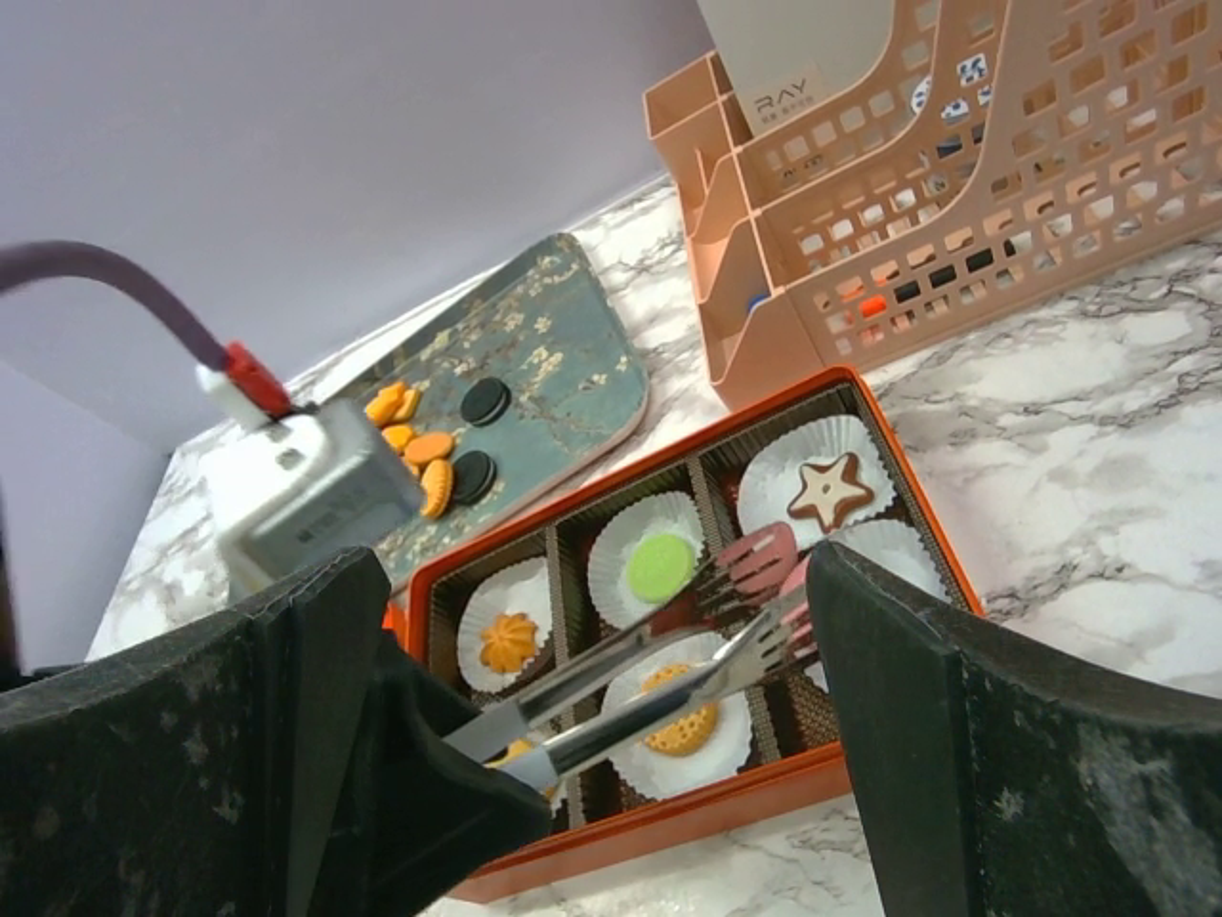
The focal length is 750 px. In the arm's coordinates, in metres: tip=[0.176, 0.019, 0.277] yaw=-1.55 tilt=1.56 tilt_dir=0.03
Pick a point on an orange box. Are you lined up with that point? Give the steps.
Orange box: at (650, 828)
Spot straight below the gripper: (916, 837)
Offset right in the picture: about -0.112 m
Offset up in the picture: about 0.010 m
Picture right, in the arm's axes = (cos(yaw), sin(yaw)) = (cos(-1.55), sin(-1.55)) = (0.021, -1.000)
Picture up, in the arm's axes = (-sin(yaw), cos(yaw)) = (1.000, 0.021)
Move = offset right * picture right + offset up * picture up = -0.112 * (0.021, -1.000) + 0.010 * (1.000, 0.021) = (0.008, 0.112) m
Target = tip + move = (0.176, 0.019) + (0.008, 0.112) = (0.184, 0.131) m
Length of the move = sqrt(0.008^2 + 0.112^2) = 0.112 m
Lined up (within 0.02 m)? 0.112 >= 0.02, so no
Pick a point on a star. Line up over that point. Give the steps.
Star: at (827, 493)
Spot straight below the gripper: (916, 837)
Offset right in the picture: about -0.002 m
Offset up in the picture: about 0.179 m
Picture right, in the arm's axes = (cos(yaw), sin(yaw)) = (cos(-1.55), sin(-1.55)) = (0.021, -1.000)
Picture up, in the arm's axes = (-sin(yaw), cos(yaw)) = (1.000, 0.021)
Move = offset right * picture right + offset up * picture up = -0.002 * (0.021, -1.000) + 0.179 * (1.000, 0.021) = (0.179, 0.006) m
Target = tip + move = (0.176, 0.019) + (0.179, 0.006) = (0.355, 0.025) m
Length of the move = sqrt(0.179^2 + 0.006^2) = 0.179 m
Lined up before the move (within 0.02 m)? 0.179 >= 0.02, so no
